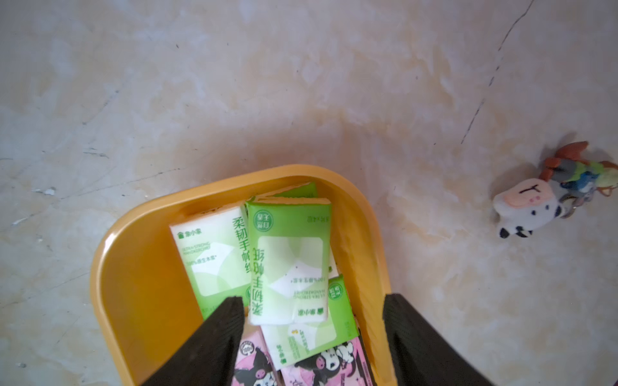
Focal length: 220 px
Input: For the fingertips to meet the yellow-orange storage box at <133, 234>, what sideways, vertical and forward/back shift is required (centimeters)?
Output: 10.1 centimetres to the left, then 1.2 centimetres up, then 3.6 centimetres forward
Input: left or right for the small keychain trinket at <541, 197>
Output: right
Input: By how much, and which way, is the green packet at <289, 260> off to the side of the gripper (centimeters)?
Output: 1.3 centimetres to the left
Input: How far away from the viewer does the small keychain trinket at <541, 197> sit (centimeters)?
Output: 18.7 centimetres
